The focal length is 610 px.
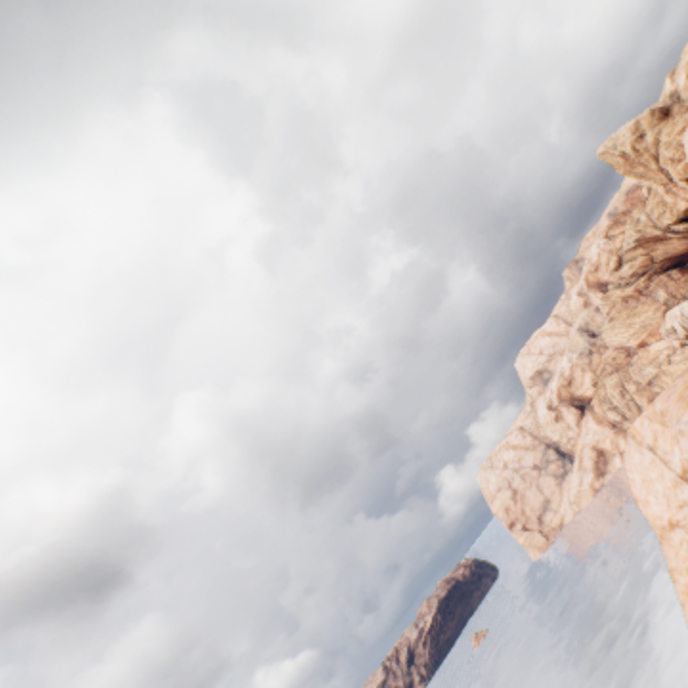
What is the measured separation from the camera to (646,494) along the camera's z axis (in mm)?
38688

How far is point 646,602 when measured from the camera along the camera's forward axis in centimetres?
7139

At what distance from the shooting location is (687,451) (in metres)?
33.7

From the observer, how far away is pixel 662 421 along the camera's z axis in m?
35.5

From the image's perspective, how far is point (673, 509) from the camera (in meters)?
36.7

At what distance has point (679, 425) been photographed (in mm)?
30793
